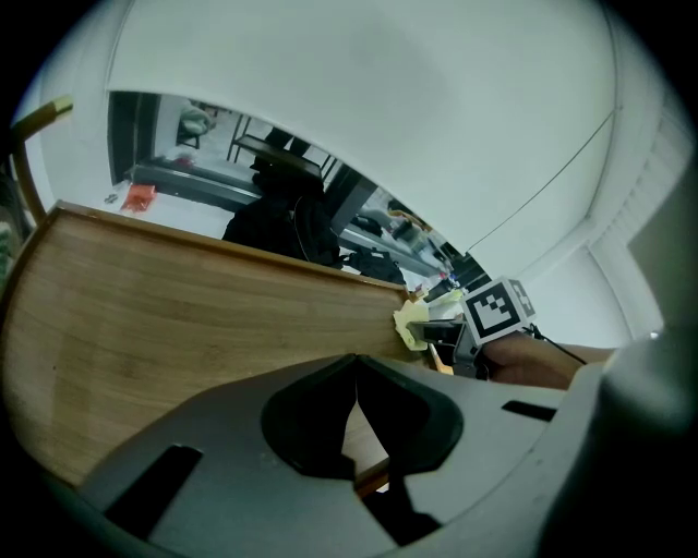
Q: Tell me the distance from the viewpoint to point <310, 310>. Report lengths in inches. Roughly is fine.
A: I'd say 8 inches.
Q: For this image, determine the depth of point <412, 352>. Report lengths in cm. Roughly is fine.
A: 27 centimetres.
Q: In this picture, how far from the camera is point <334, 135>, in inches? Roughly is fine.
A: Somewhere near 14 inches.
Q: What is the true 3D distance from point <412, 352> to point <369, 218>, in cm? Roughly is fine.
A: roughly 94 centimetres
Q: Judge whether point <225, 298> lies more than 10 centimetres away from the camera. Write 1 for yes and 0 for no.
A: 1
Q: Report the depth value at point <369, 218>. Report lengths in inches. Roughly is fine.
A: It's about 41 inches away.
